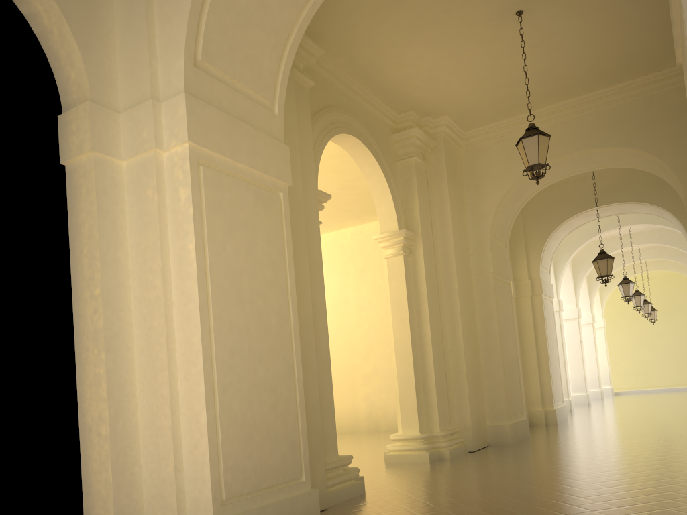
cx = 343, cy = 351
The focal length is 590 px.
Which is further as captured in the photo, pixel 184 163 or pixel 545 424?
pixel 545 424

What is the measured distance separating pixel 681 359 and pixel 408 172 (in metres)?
28.9

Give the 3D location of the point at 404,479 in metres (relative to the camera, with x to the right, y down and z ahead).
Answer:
(0.91, 1.91, 8.70)

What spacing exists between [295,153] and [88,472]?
174 inches

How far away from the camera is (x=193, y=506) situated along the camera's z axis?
4.86m

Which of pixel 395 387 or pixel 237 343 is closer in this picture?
pixel 237 343

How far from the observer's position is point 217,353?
16.4 ft

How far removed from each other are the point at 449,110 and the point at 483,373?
208 inches

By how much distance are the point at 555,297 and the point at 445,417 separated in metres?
11.6

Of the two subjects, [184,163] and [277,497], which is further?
[277,497]

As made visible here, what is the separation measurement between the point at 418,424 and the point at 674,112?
285 inches

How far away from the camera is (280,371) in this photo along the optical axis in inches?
225

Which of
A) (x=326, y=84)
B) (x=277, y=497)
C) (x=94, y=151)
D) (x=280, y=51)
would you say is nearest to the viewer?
(x=94, y=151)

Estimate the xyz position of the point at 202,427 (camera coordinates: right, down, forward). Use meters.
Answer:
(-1.16, 0.63, 4.82)

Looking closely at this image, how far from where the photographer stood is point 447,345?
1161 centimetres

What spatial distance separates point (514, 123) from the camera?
11.9 metres

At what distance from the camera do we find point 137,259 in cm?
511

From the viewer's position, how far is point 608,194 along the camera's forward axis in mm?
15232

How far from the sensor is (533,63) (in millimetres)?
9871

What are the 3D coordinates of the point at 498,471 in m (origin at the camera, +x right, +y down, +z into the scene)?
(2.31, 1.79, 8.79)

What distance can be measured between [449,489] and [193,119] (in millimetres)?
5308

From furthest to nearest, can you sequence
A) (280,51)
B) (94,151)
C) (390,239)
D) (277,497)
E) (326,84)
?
(390,239), (326,84), (280,51), (277,497), (94,151)

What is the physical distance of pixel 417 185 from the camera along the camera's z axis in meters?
11.2
